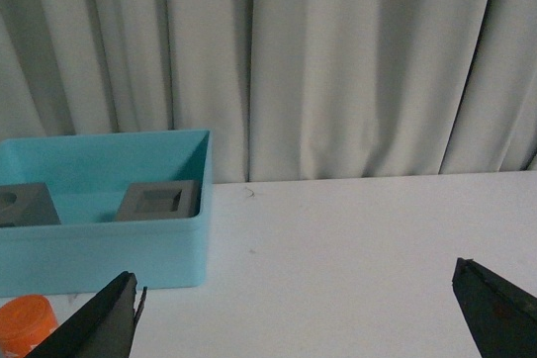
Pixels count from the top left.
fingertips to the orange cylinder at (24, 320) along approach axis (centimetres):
14.3
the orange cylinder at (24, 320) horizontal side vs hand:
left
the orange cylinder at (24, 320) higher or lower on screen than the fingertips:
lower
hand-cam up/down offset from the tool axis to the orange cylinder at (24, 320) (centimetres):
down 18.3
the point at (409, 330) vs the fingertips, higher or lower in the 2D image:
lower
